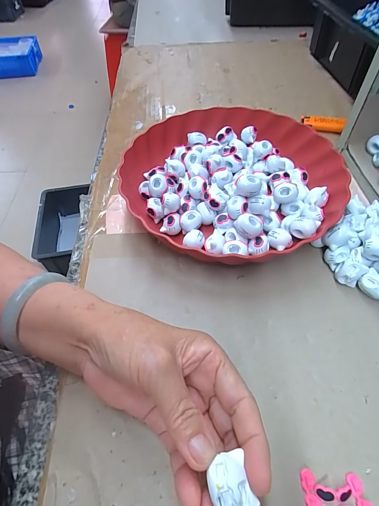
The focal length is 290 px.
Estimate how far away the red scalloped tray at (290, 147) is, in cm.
34.7
